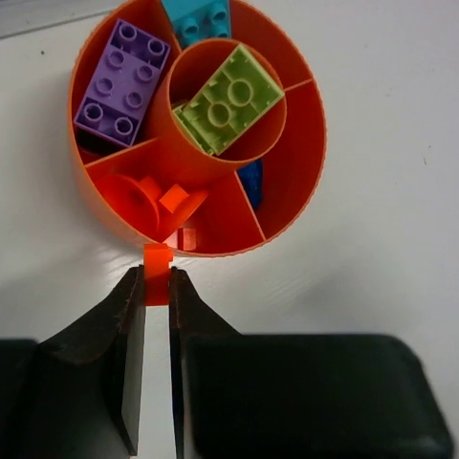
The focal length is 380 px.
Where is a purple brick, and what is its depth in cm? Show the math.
Location: (115, 104)
Edges: (101, 136), (145, 33)
Span in pixels = √((145 - 101)² + (136 - 33)²) = 112 px
True span ≈ 6.2 cm
Distance = focal length × true span / span in pixels = 380 × 6.2 / 112 = 21.0 cm
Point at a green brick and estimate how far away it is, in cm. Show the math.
Location: (240, 93)
Edges: (208, 81), (249, 126)
Span in pixels = √((249 - 208)² + (126 - 81)²) = 61 px
True span ≈ 3.1 cm
Distance = focal length × true span / span in pixels = 380 × 3.1 / 61 = 19.3 cm
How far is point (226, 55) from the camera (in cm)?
19.2
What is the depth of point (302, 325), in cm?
31.5
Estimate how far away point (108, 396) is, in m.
0.068
